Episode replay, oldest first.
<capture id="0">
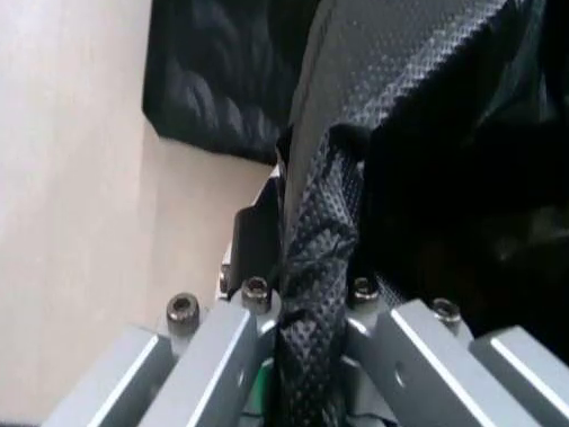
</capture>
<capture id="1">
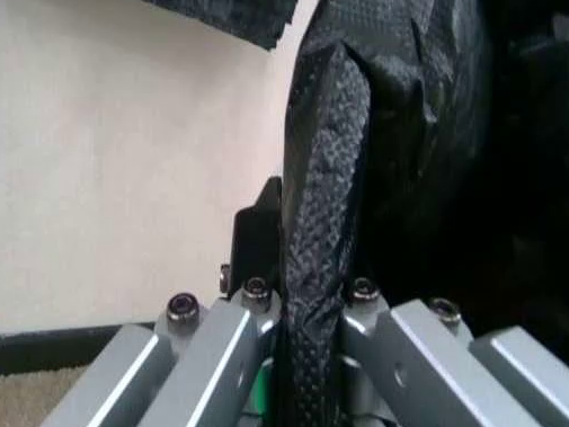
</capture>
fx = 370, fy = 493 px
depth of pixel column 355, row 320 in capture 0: 94 millimeters
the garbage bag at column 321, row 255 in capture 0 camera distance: 93 millimeters
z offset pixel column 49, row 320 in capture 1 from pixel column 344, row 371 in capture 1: 380 millimeters
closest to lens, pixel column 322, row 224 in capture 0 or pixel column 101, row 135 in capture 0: pixel column 322, row 224 in capture 0
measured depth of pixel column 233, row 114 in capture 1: 466 millimeters
